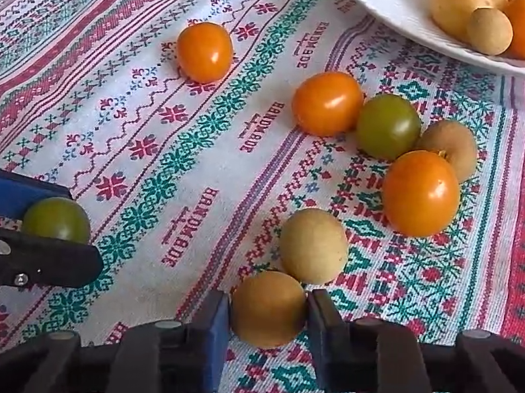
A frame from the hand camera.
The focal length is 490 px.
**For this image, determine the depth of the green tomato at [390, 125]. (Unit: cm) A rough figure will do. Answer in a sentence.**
In this image, the depth of the green tomato at [390, 125] is roughly 21 cm.

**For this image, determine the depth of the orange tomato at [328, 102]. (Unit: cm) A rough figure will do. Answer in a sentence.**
In this image, the depth of the orange tomato at [328, 102] is roughly 22 cm.

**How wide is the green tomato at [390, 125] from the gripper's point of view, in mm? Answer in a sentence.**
The green tomato at [390, 125] measures 29 mm across.

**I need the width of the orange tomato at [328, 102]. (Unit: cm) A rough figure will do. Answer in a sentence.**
The real width of the orange tomato at [328, 102] is roughly 3 cm.

